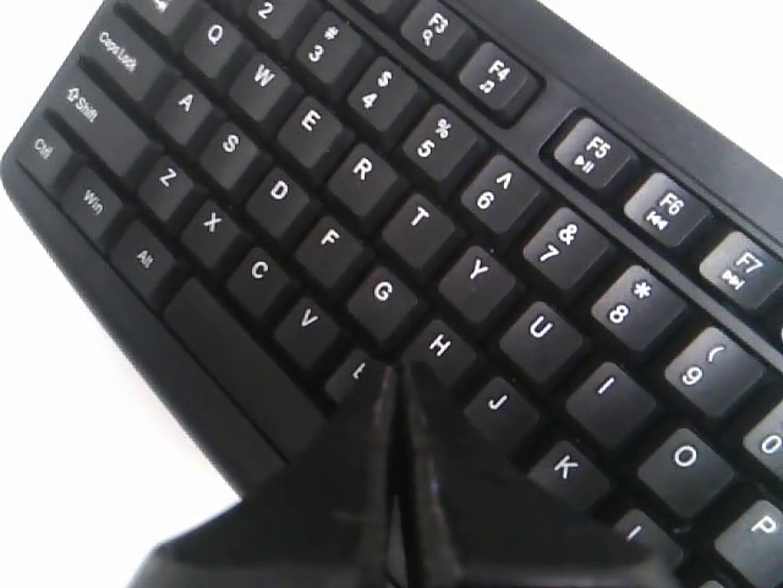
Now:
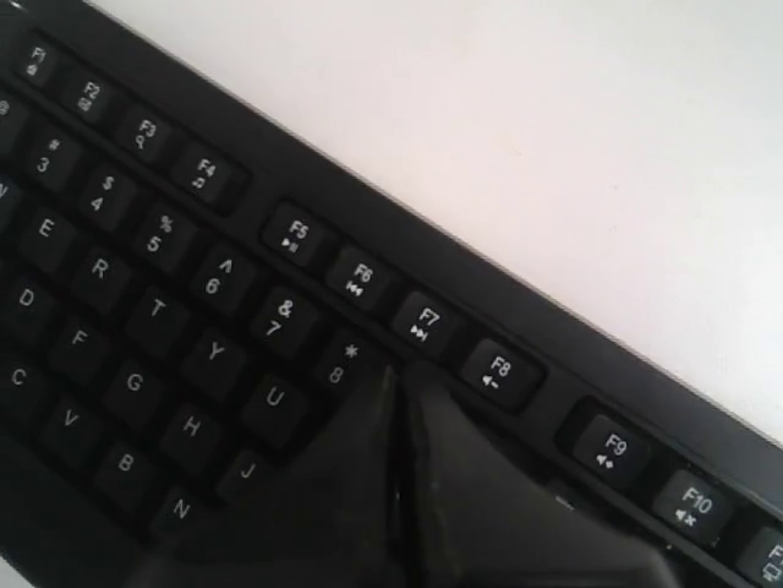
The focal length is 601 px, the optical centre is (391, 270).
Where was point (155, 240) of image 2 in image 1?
[427, 145]
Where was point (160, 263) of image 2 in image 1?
[429, 170]
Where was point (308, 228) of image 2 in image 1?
[610, 148]
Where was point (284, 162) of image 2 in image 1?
[586, 73]
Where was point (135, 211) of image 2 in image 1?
[409, 111]
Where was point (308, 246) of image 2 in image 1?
[607, 168]
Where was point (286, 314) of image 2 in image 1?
[568, 240]
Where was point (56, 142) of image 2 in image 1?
[333, 32]
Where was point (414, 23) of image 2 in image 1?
out of view
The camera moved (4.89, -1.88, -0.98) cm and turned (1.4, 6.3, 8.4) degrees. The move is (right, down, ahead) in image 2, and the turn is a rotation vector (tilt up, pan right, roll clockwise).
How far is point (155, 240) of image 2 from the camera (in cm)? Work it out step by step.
Same point in image 1: (427, 145)
Lens distortion: small
With the camera's turn undone = (427, 145) rotated by (-1.4, -6.3, -8.4) degrees = (344, 161)
Parallax in x = 344 - 155 = 189 px
Pixels from centre = 344 - 391 = -47 px
Depth = (focal length * move right - pixels from centre * move ahead) / parallax = (601 * 4.89 - (-47) * (-0.98)) / 189 = (2938.89 - 46.06) / 189 = 2892.83 / 189 = 15.3 cm
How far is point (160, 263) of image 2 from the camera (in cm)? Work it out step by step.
Same point in image 1: (429, 170)
Lens distortion: small
With the camera's turn undone = (429, 170) rotated by (-1.4, -6.3, -8.4) degrees = (349, 185)
Parallax in x = 349 - 160 = 189 px
Pixels from centre = 349 - 391 = -42 px
Depth = (focal length * move right - pixels from centre * move ahead) / parallax = (601 * 4.89 - (-42) * (-0.98)) / 189 = (2938.89 - 41.16) / 189 = 2897.73 / 189 = 15.3 cm
